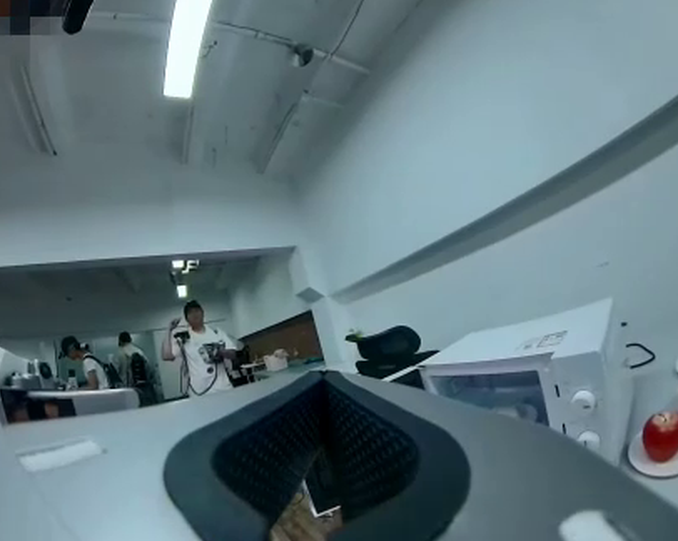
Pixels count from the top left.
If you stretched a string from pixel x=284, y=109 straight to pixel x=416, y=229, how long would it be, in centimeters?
Approximately 176.8 cm.
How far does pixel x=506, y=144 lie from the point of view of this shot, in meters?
I'd say 1.117 m.
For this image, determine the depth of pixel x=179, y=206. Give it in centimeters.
233.6 cm.
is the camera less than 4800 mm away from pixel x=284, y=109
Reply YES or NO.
YES.
